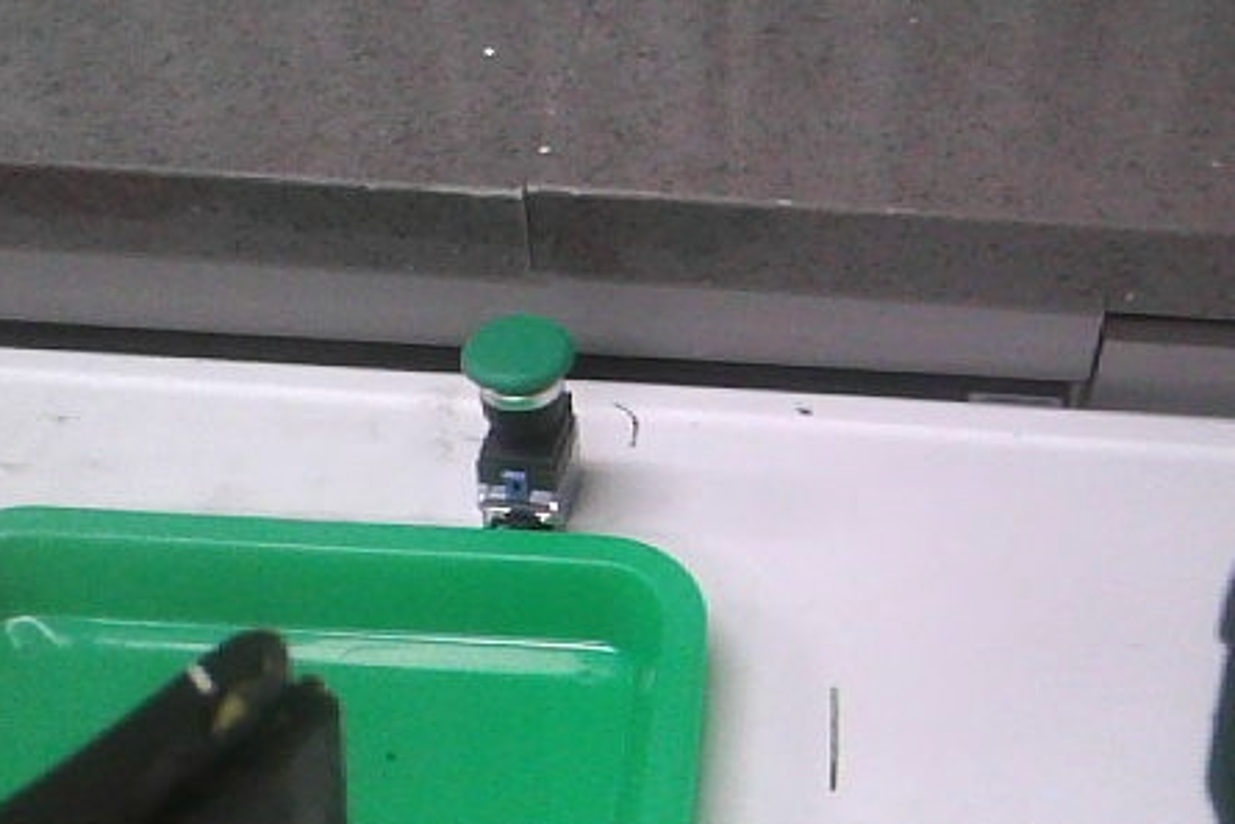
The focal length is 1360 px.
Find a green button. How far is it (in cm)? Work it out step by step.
Pixel: (520, 350)
Opposite edges: (462, 355), (573, 355)
Size in pixels = 573 - 462 = 111 px
True size ≈ 3.7 cm
Depth = focal length × true size / size in pixels = 1360 × 3.7 / 111 = 45.3 cm
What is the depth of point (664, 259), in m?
0.523
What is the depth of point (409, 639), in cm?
45.8
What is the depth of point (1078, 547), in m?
0.503
